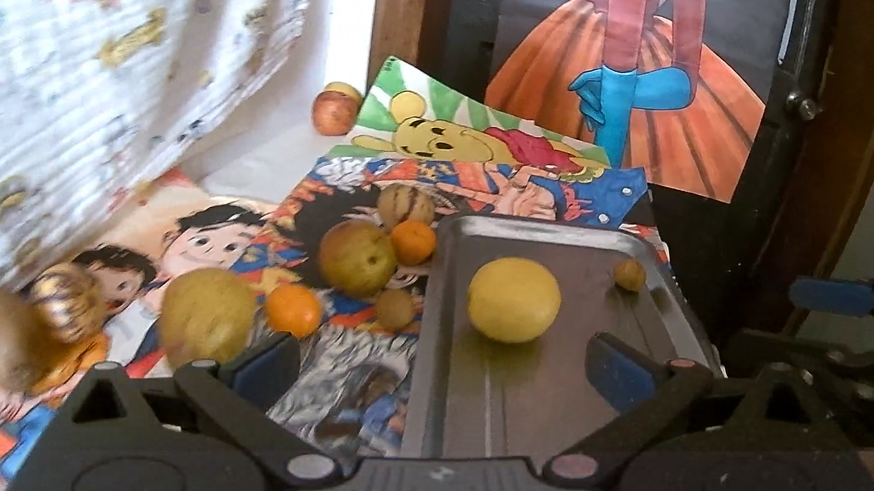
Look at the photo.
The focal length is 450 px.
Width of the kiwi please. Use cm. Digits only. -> 2.6
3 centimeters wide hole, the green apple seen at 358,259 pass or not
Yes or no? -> No.
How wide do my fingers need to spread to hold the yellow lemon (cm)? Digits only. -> 6.1
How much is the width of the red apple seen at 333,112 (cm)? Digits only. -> 6.3
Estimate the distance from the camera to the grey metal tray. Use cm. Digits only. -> 40.9
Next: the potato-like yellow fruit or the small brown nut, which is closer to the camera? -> potato-like yellow fruit
